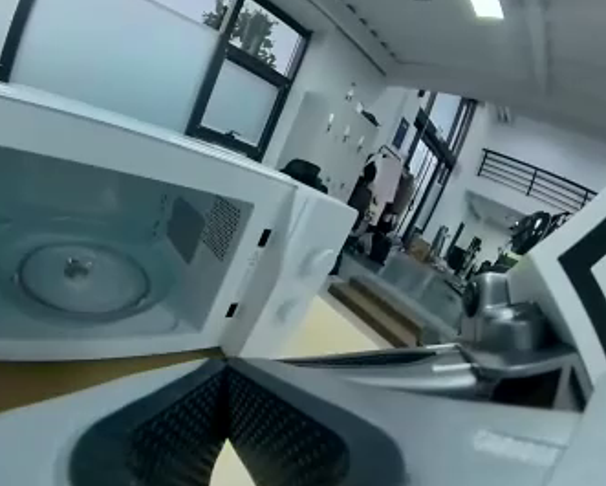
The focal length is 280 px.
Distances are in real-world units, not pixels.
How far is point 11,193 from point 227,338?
38.9cm

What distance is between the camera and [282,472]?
82 millimetres

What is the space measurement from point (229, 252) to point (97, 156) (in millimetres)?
181

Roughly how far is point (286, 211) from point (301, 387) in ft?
0.767

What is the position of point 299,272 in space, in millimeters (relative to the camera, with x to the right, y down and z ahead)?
(-4, 36, 341)

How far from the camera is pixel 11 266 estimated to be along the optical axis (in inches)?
8.20

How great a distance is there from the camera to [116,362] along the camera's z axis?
0.805ft

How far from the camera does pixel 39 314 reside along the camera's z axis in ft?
0.619

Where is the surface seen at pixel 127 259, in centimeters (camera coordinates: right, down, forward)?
(-26.4, 2.9, 36.2)

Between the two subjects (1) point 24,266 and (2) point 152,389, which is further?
(1) point 24,266

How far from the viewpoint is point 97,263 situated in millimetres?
315

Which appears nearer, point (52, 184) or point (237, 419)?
point (237, 419)

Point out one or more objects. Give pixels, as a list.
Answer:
- glass turntable plate (74, 277)

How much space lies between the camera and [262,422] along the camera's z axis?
0.088 meters

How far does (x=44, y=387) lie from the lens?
6.67 inches

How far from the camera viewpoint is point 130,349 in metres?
0.251

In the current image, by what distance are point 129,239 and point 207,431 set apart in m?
0.420
